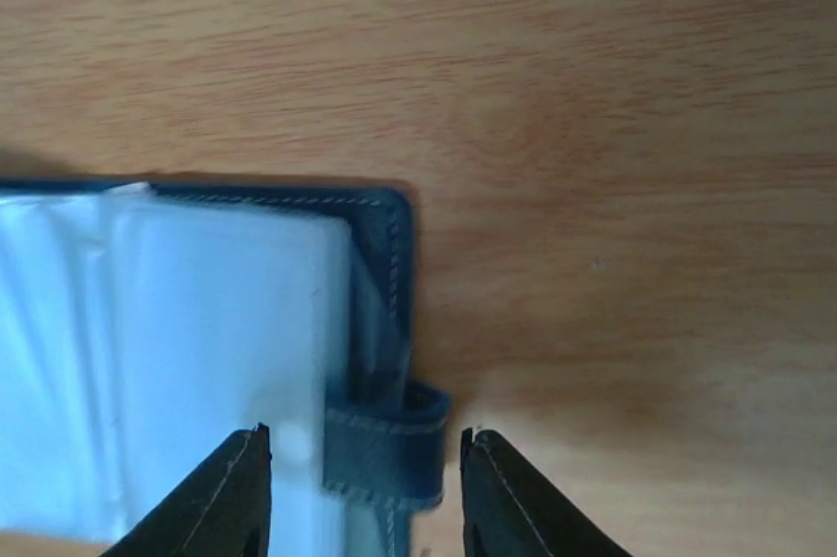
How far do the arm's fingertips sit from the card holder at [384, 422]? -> Estimated at 17 mm.
